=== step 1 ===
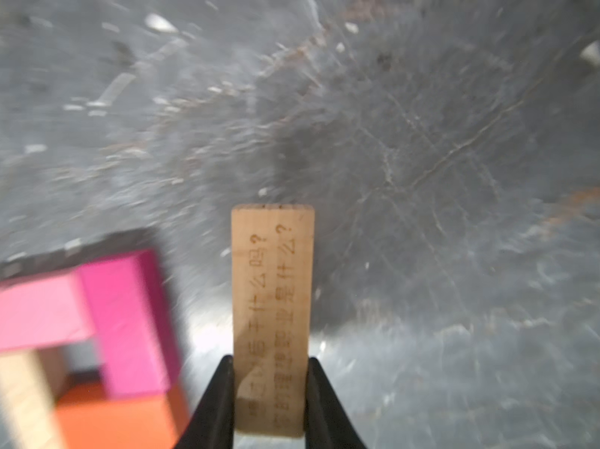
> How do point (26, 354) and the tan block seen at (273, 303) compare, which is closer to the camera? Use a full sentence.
Of point (26, 354) and the tan block seen at (273, 303), the shallower in depth is the tan block seen at (273, 303).
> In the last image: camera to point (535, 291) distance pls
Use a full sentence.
Point (535, 291) sits 119 mm from the camera.
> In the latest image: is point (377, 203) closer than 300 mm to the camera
Yep.
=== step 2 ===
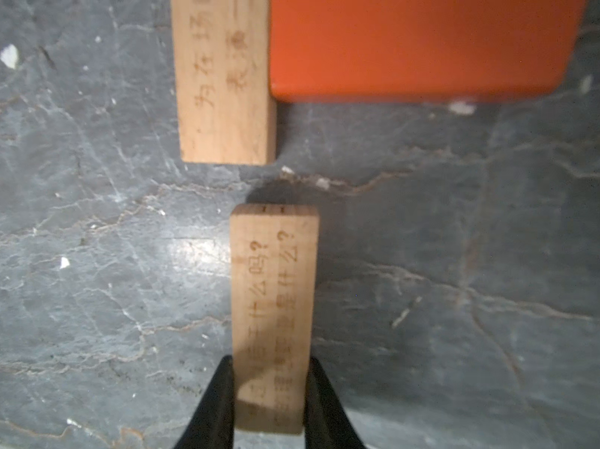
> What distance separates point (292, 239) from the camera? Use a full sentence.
From the look of it, point (292, 239) is 70 mm from the camera.
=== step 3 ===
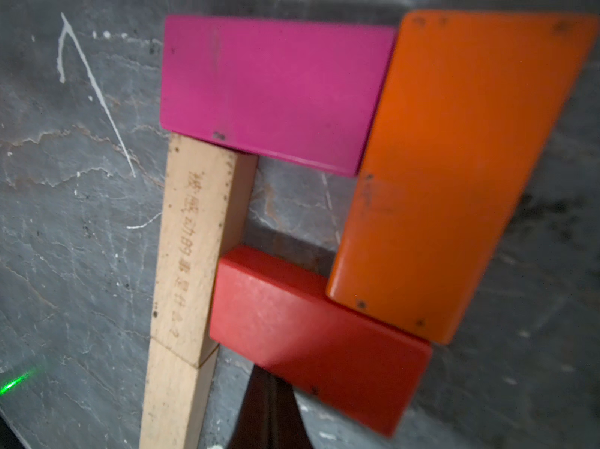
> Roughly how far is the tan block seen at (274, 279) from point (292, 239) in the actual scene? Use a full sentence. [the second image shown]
The real-world distance between the tan block seen at (274, 279) and point (292, 239) is approximately 13 mm.
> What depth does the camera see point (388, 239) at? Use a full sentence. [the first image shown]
From the lens, point (388, 239) is about 113 mm away.
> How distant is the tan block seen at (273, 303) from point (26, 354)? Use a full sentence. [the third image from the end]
The distance from point (26, 354) to the tan block seen at (273, 303) is 128 mm.
